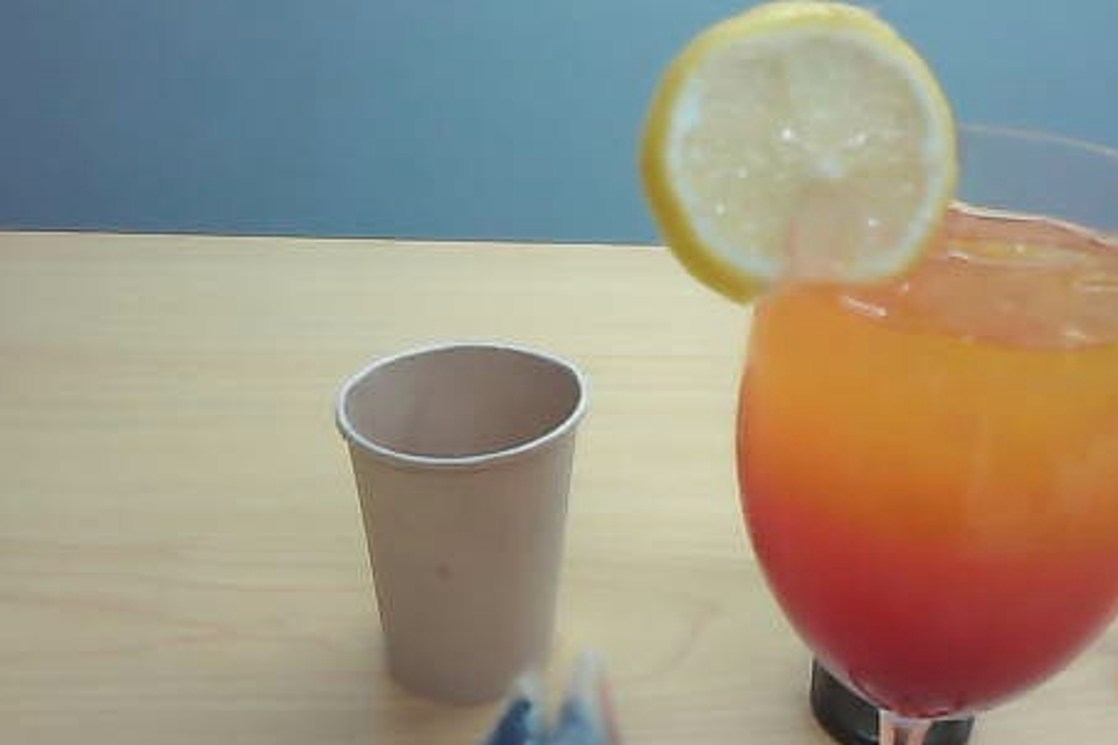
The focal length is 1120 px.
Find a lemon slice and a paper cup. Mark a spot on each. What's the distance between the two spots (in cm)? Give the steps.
Lemon slice: pixel (798, 149), depth ~ 18.2 cm
Paper cup: pixel (462, 516), depth ~ 31.3 cm
Offset across the image ~ 11.5 cm
Depth offset = 31.3 - 18.2 = 13.1 cm
Total distance = sqrt(offset across the image**2 + depth offset**2) = sqrt(11.5**2 + 13.1**2) = 17.4 cm
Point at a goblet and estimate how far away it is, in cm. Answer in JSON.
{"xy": [966, 469], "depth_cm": 17.0}
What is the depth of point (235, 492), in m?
0.455
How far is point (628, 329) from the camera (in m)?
0.617
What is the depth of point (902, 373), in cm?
17.3
